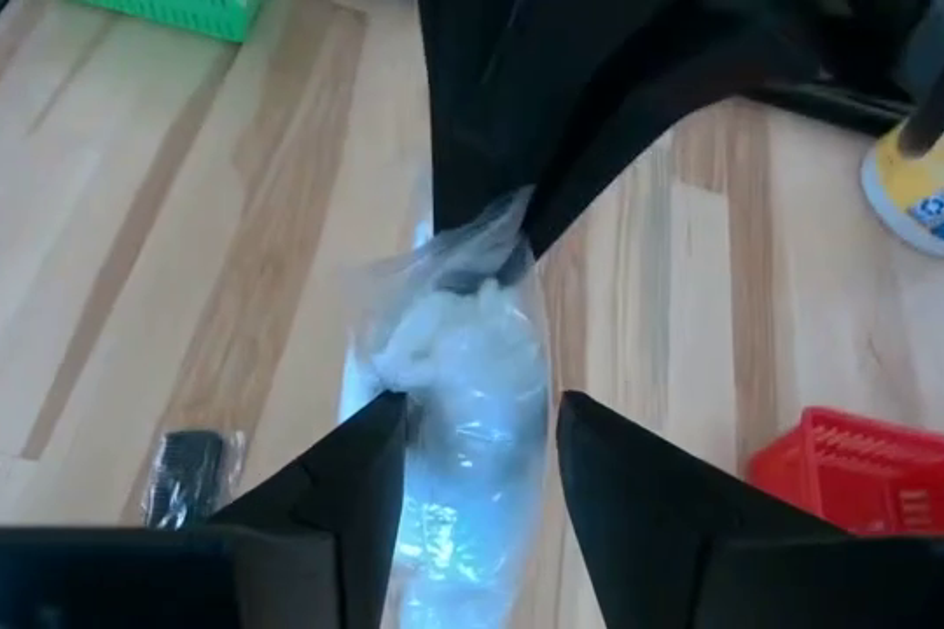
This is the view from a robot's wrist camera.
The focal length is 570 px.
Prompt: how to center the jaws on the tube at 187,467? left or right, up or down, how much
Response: left 12.5 centimeters; down 10.4 centimeters

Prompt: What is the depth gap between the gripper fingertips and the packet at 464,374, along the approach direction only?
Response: ~0.5 centimeters

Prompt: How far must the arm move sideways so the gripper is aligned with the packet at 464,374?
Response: left 0.4 centimeters

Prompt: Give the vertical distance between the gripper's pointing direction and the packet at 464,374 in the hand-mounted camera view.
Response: up 0.6 centimeters

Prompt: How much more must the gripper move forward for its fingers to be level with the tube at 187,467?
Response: ~12.9 centimeters

